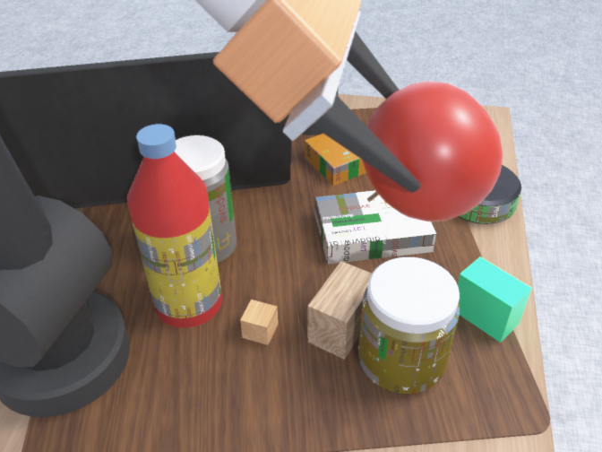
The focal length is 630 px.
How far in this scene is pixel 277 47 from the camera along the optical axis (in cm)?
24.3

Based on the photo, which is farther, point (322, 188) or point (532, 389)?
point (322, 188)

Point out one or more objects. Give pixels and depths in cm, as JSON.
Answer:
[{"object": "jar", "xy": [408, 325], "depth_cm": 49.5}, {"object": "laptop", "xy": [105, 114], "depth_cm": 63.6}, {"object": "block", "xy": [338, 310], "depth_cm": 56.2}]

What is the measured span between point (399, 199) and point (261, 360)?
335mm

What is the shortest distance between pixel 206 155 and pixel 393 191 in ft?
1.135

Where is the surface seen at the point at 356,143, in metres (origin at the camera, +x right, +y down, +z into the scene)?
(0.022, -0.033, 0.255)

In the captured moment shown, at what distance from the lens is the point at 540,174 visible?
2.052 meters

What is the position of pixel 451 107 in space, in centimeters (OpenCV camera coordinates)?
(6.7, -5.3, 28.1)

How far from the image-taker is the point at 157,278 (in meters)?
0.574

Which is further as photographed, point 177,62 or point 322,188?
point 322,188

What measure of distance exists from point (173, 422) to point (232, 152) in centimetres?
31.0

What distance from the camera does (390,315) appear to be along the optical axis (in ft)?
1.638

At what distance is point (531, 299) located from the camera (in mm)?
642

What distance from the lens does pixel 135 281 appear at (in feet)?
2.175

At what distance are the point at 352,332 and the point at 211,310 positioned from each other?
14.3 cm

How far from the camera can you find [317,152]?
78.4 centimetres

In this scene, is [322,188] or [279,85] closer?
[279,85]

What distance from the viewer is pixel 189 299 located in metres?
0.590
